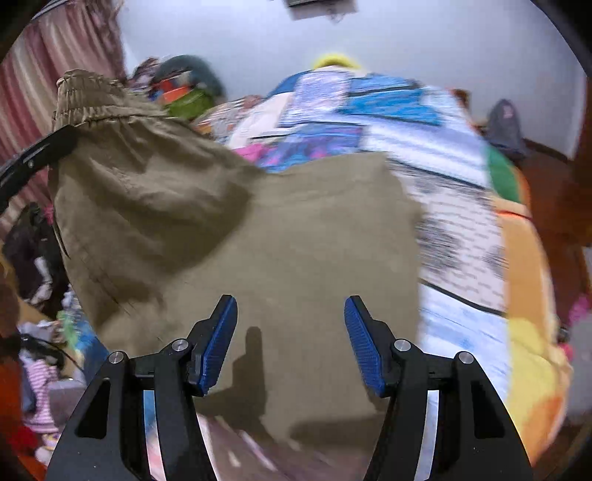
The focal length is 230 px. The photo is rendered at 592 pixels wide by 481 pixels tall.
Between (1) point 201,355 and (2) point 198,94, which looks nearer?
(1) point 201,355

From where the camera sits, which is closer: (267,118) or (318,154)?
(318,154)

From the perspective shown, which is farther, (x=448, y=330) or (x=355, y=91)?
(x=355, y=91)

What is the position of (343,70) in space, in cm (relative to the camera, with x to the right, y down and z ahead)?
(19.1, -61.7, 61.9)

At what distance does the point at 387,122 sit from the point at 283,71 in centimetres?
137.7

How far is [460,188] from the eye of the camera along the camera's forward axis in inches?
10.64

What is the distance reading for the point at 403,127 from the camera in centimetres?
33.2

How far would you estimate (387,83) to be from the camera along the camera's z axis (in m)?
0.517

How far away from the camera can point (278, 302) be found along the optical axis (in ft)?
0.589

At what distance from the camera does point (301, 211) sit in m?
0.245

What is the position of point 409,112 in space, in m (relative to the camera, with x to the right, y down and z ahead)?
(0.241, -0.266, 0.355)

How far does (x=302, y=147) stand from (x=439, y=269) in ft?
0.930

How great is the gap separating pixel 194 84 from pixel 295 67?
2.525 ft

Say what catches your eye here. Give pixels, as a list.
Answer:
- pants [296, 241]

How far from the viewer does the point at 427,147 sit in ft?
1.012

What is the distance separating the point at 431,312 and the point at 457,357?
5.02 inches

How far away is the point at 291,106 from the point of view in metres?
0.582

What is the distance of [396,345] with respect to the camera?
73mm
